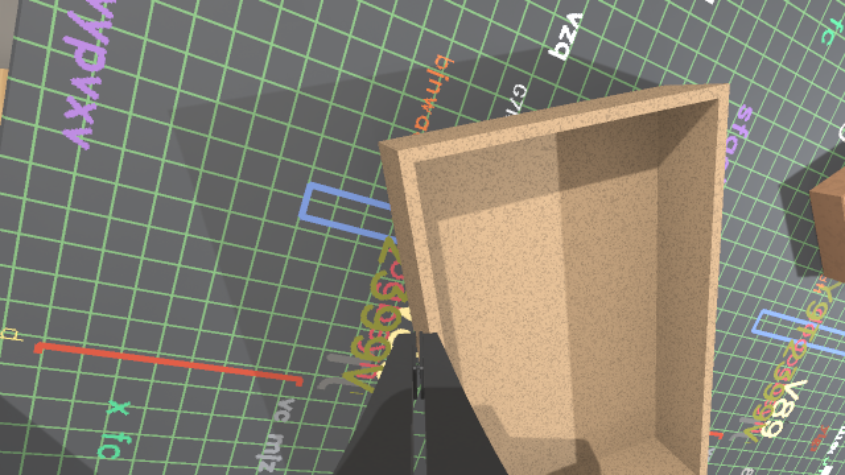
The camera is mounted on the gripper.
In gripper terms, how much left/right and up/down until the tool tip points at the point at [763, 371]? Report lengths in cm. Answer in JSON. Count right and up as positive.
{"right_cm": 25.8, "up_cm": -15.2}
is the tray at pixel [573, 275] left of the jaws
Answer in JSON.
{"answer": false}
Is the point at [248, 247] left or right of the robot hand? Answer in JSON.
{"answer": "left"}
From the wrist camera view, how far is the point at [511, 218] from the fingertips? Report lengths in cm. Answer in JSON.
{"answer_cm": 14.2}
How far ahead along the tool axis is the tray at pixel [573, 275] from the TCP? Report lengths in cm. Answer in JSON.
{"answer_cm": 14.0}
